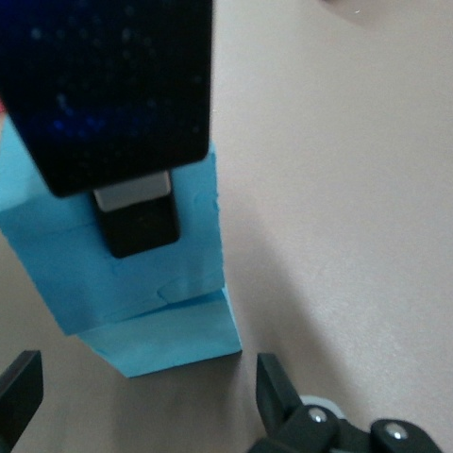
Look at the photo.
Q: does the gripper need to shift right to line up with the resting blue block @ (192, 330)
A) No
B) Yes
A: B) Yes
